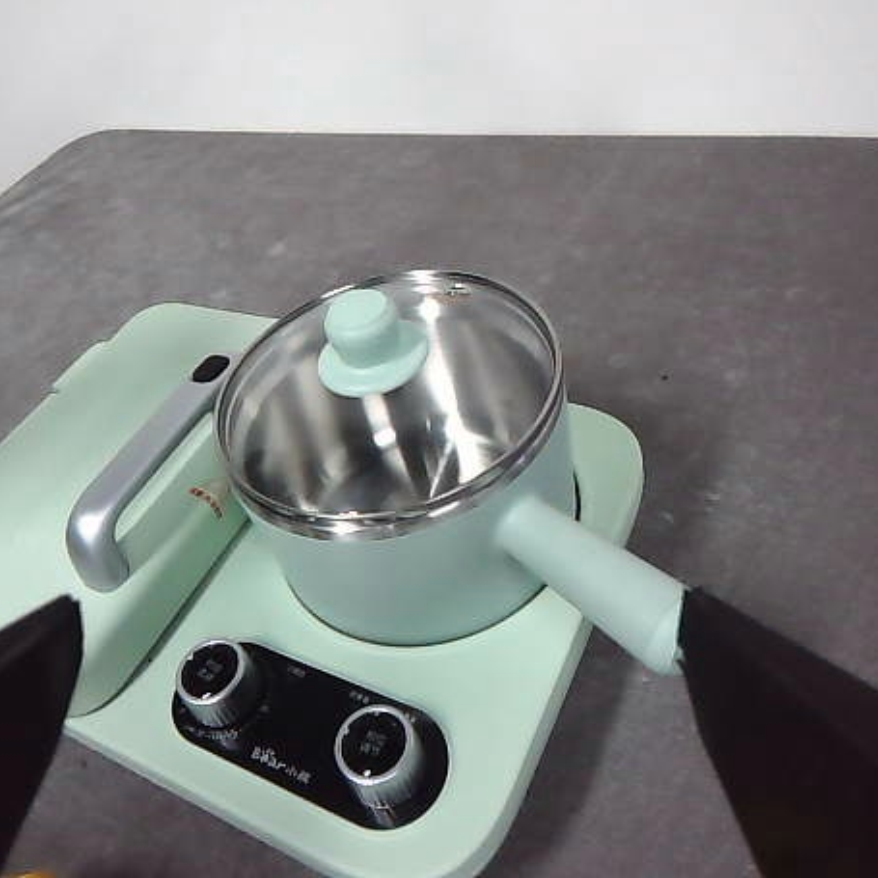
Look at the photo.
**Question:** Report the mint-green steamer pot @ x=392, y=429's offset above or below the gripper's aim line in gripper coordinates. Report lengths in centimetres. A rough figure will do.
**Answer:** 7 cm down.

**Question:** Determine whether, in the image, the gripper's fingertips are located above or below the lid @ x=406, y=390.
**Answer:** Below.

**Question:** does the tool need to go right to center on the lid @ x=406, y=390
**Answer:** Yes.

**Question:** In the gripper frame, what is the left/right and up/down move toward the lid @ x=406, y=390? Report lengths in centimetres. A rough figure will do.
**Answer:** 1 cm right and 5 cm down.

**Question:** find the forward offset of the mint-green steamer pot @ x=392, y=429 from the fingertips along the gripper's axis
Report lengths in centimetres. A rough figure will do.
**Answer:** 24 cm.

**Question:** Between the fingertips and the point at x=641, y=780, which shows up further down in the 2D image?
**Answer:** The point at x=641, y=780.

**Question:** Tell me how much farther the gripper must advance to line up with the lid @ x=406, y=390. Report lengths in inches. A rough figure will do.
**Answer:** 9 in.

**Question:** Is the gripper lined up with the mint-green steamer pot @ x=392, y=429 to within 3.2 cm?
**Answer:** No.

